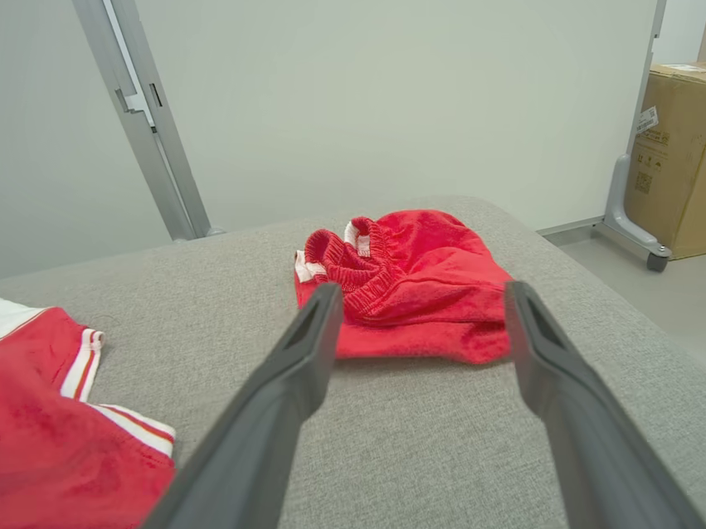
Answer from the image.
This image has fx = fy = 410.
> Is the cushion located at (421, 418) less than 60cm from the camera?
yep
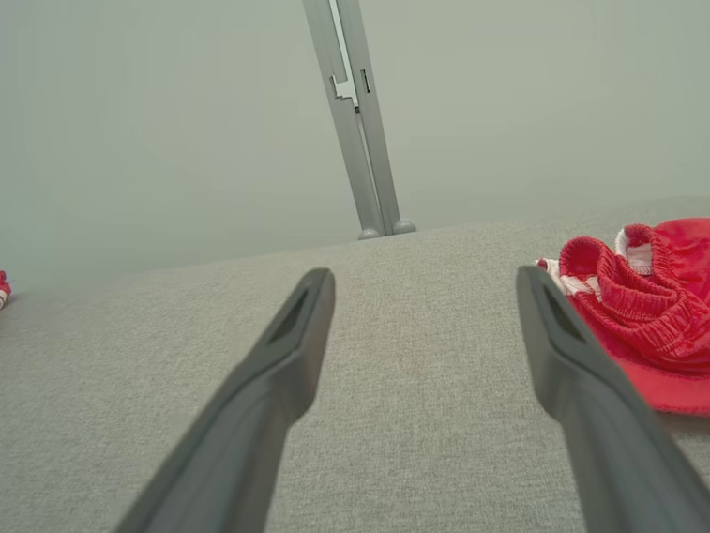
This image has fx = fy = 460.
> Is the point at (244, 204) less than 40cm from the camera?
nope
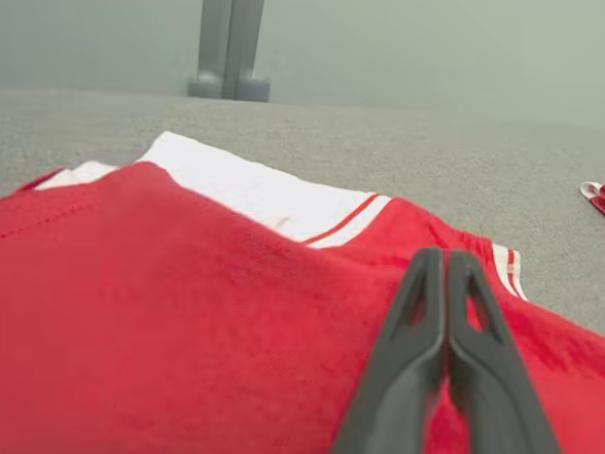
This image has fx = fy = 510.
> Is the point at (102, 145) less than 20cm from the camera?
nope
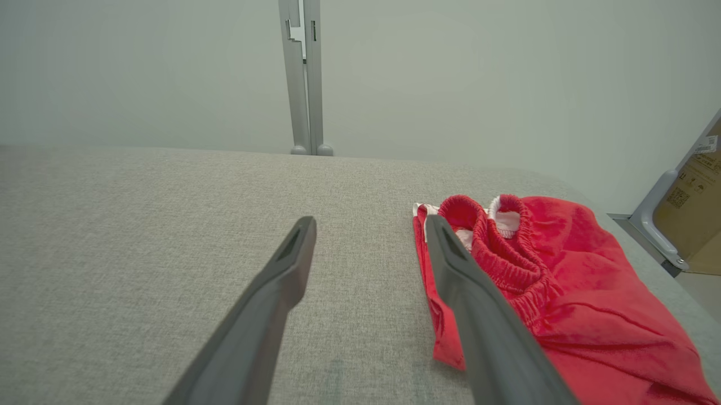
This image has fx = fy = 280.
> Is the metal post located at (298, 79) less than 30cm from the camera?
nope
